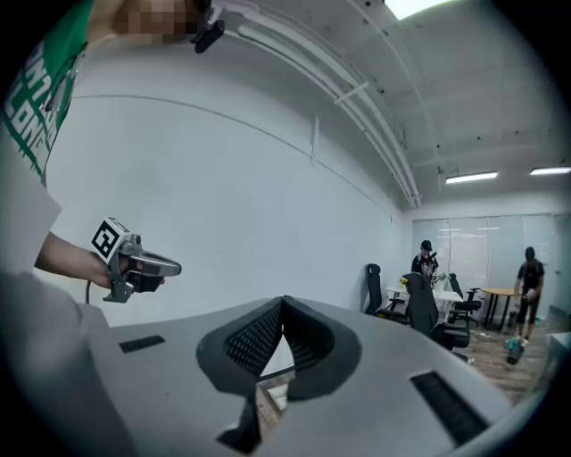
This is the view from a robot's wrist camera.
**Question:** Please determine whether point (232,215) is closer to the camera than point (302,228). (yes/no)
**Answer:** Yes

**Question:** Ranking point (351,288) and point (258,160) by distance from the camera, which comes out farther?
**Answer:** Point (351,288)

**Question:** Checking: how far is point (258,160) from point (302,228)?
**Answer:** 0.621 m

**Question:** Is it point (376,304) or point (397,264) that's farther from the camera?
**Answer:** Point (397,264)

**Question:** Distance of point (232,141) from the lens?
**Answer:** 0.792 m

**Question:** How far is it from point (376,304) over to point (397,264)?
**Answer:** 2.024 m

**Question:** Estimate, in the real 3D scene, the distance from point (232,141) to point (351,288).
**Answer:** 1.919 m

